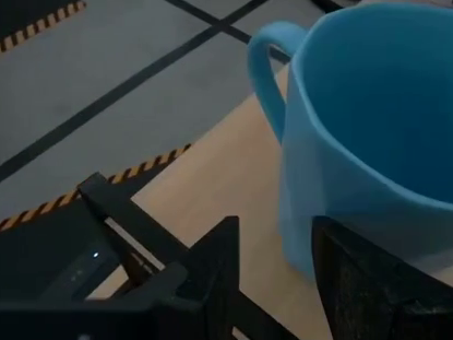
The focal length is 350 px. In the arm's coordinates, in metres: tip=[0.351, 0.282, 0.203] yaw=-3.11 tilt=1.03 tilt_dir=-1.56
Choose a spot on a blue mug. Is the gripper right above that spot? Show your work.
Blue mug: pixel (434, 122)
Where the gripper would land: (268, 302)
Offset right in the image ≈ 0.067 m
Offset up in the image ≈ 0.053 m
Image right, in the arm's axes = (cos(yaw), sin(yaw)) = (cos(-3.11), sin(-3.11)) = (-1.000, -0.032)
Image up, in the arm's axes = (-sin(yaw), cos(yaw)) = (0.032, -1.000)
Move = offset right * image right + offset up * image up = 0.067 * (-1.000, -0.032) + 0.053 * (0.032, -1.000) = (-0.065, -0.055) m
New position = tip + move = (0.351, 0.282) + (-0.065, -0.055) = (0.286, 0.227) m
Length of the move = sqrt((-0.065)^2 + (-0.055)^2) = 0.085 m
Lined up (within 0.02 m)? 0.085 >= 0.02, so no
